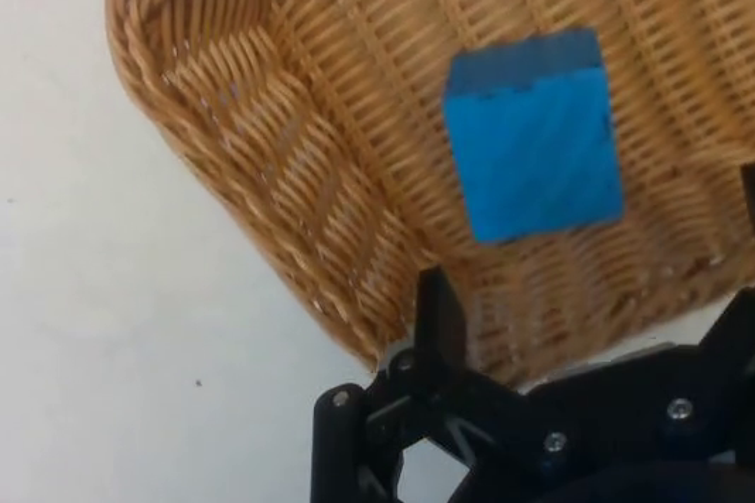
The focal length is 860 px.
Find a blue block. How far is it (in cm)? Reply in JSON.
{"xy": [535, 134], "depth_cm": 25.9}
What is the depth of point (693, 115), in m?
0.305
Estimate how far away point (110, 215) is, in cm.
36.6
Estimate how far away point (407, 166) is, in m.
0.324
